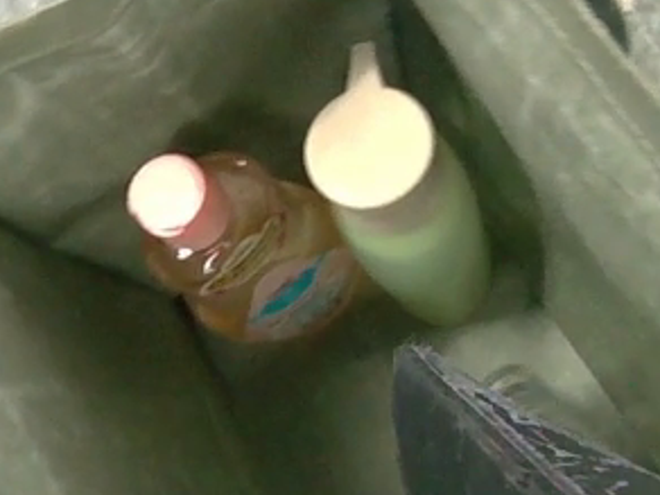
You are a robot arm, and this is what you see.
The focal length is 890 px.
Give me the range from the camera to point column 64, row 263. A rough figure will do. 40 cm.
distance camera point column 475, row 240
A rough figure will do. 41 cm.
Is point column 213, row 238 more in the foreground than point column 301, row 473? Yes.
For this image, determine the depth of point column 550, row 66. A rough figure will do. 25 cm.
From the camera's viewpoint, is point column 514, row 62 closer in than point column 68, row 163? Yes.
